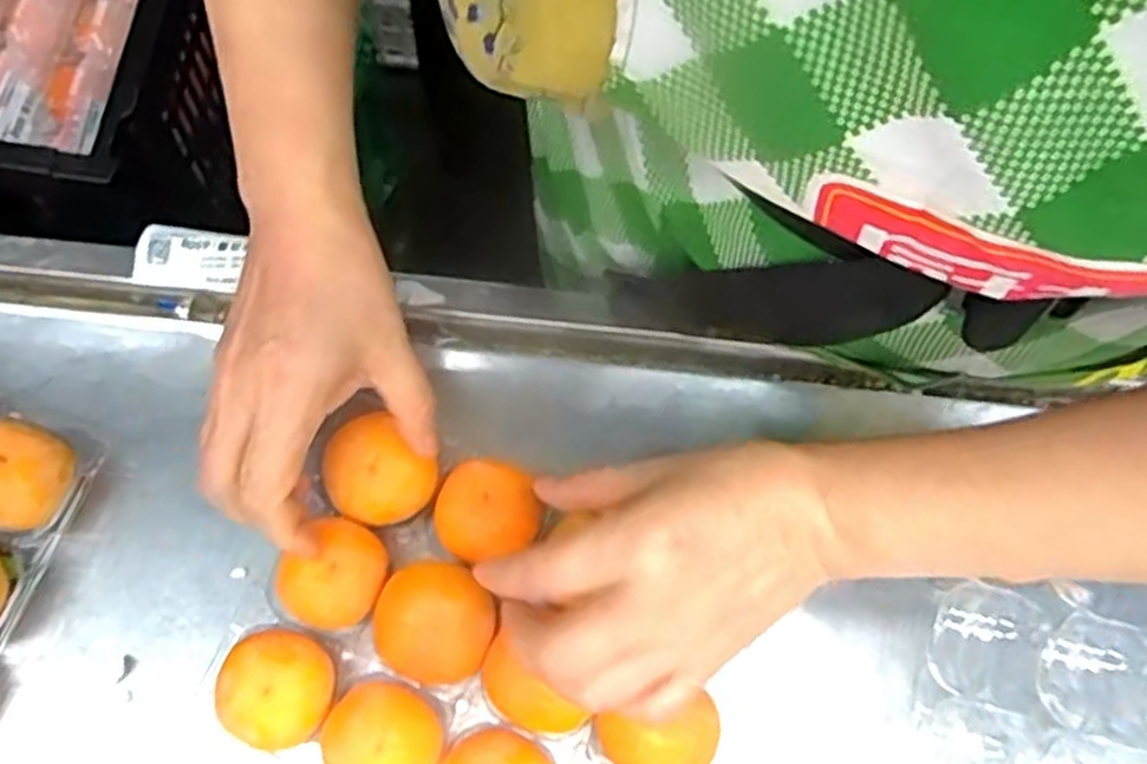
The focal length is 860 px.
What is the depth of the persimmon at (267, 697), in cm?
37.4
